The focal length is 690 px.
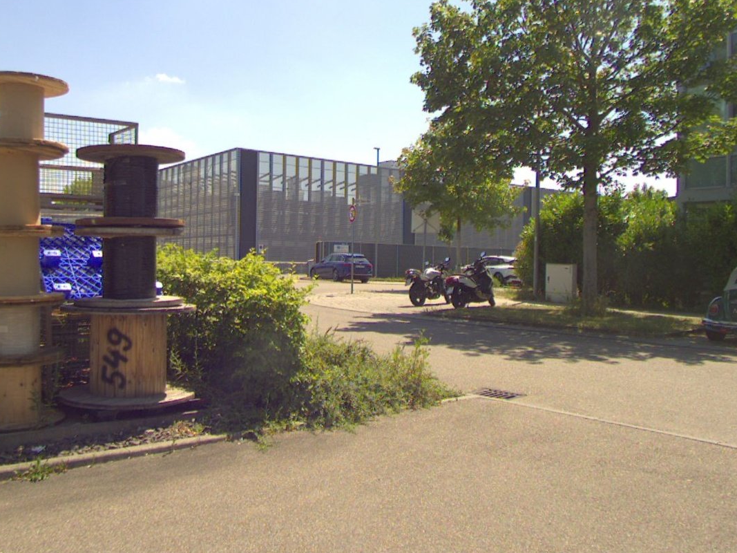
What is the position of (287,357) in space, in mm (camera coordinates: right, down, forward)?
(-768, 727, 6418)

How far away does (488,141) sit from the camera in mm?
15833

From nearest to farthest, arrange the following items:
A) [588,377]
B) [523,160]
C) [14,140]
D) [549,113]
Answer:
[14,140] < [588,377] < [523,160] < [549,113]

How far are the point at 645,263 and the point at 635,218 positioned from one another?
123 cm

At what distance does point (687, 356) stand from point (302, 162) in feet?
146

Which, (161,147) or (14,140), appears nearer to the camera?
(14,140)

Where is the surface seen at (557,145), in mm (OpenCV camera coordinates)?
(4033, -2762, 15767)

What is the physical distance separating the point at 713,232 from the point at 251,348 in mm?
16431

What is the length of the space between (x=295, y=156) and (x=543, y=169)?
36939 mm

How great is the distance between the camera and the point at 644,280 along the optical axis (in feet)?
66.8

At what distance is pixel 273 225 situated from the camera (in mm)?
51695

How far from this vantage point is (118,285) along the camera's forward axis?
19.2 feet

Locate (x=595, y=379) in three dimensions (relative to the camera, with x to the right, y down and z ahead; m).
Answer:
(2.70, 1.20, 8.96)

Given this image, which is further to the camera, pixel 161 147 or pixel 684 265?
pixel 684 265

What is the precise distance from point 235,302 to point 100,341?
128 cm

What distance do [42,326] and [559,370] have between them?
21.5 feet

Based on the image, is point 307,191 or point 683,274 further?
point 307,191

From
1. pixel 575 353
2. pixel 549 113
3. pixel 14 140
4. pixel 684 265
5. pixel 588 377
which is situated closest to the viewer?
pixel 14 140

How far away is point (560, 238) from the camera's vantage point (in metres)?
21.7

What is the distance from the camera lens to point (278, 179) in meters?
51.9

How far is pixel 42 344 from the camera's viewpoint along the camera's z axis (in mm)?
6470

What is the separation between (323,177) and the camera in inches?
2162

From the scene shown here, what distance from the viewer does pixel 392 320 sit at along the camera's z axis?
15084 millimetres
